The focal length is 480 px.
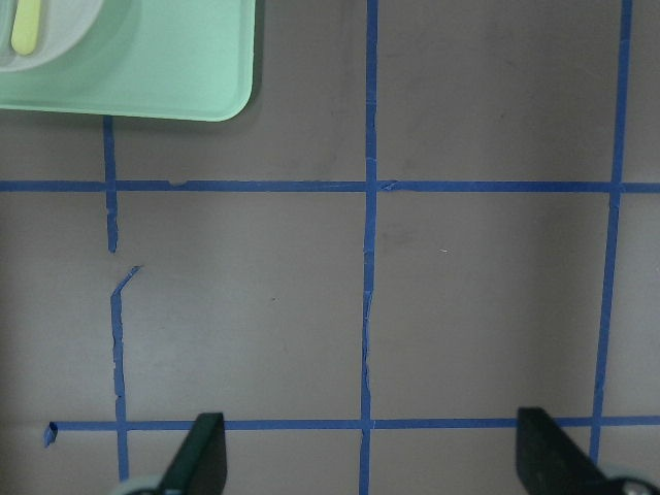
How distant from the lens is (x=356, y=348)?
47.2 cm

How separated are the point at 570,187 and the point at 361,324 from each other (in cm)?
24.1

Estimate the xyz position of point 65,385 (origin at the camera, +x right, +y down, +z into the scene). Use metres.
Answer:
(-0.261, 0.133, 0.468)

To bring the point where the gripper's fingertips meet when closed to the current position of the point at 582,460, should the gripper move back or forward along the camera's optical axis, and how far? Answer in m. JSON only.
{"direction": "back", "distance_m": 0.046}

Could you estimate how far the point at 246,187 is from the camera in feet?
1.48

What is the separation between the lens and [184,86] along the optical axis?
1.424 feet

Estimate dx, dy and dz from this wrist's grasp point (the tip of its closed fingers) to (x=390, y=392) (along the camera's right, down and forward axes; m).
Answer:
(0.047, 0.085, 0.318)

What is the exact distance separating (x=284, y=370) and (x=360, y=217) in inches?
6.65

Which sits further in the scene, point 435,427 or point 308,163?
point 435,427

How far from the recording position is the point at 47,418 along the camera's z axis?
1.547ft

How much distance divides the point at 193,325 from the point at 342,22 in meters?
0.32

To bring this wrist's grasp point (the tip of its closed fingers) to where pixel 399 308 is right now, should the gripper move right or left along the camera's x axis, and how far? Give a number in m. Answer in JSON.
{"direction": "right", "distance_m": 0.055}

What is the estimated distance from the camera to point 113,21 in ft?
1.40

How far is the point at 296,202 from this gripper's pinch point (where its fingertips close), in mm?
313

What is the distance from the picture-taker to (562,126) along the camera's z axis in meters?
0.45

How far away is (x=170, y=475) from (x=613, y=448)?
52.7 centimetres

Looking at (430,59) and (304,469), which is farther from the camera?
(304,469)

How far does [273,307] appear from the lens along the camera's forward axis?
46.5cm

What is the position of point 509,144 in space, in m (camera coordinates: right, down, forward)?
(0.169, -0.099, 0.452)

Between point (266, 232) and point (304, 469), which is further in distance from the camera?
point (304, 469)

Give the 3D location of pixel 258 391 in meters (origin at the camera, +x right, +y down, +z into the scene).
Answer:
(-0.072, 0.141, 0.475)

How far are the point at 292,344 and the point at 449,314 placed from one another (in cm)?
15.7

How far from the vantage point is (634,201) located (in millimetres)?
462

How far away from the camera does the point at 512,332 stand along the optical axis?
0.47 m

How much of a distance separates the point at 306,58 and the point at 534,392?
0.40m
